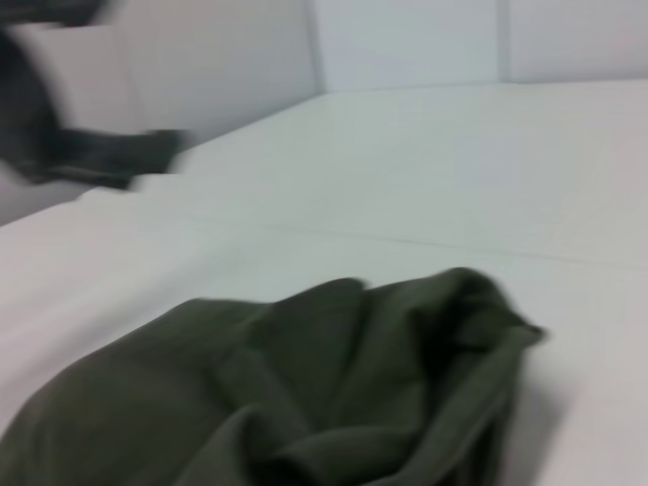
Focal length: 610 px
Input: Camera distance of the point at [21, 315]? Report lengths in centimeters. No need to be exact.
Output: About 55 centimeters from the camera.
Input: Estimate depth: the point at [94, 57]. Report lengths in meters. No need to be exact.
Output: That's 0.98 meters.
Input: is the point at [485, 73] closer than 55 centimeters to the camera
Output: No.
